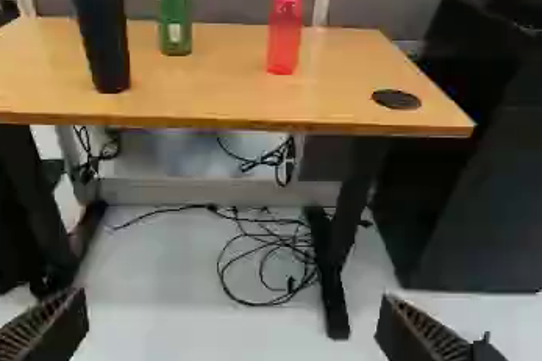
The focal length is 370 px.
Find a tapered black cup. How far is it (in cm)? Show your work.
Location: (97, 3)
Endpoints: (83, 40), (125, 36)
Size in pixels = sqrt((125 - 83)^2 + (40 - 36)^2) = 42 px
True size: about 7.3 cm
Distance from the camera = focal length * true size / size in pixels = 370 * 7.3 / 42 = 64.3 cm
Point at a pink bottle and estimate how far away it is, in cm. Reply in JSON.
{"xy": [285, 19], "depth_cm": 73.8}
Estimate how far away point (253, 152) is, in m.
1.547
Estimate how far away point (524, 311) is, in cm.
119.7
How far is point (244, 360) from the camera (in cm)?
104.5
